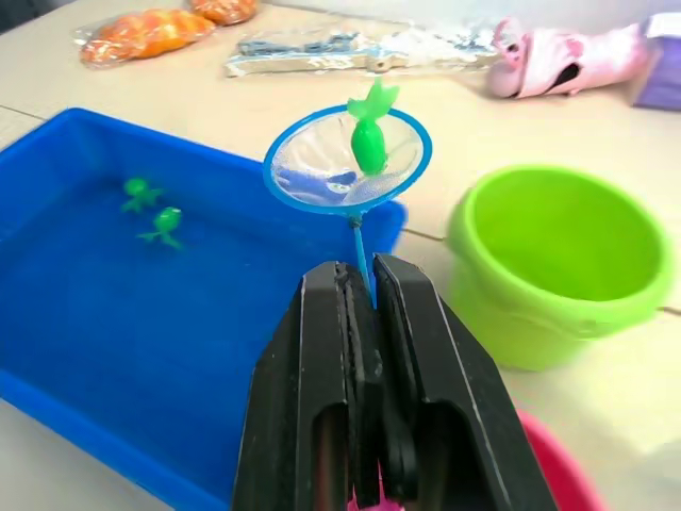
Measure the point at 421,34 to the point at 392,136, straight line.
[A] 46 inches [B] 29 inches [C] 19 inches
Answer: [C]
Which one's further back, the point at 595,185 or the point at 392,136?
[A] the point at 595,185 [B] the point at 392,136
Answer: [A]
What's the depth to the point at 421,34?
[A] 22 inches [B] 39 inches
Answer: [A]
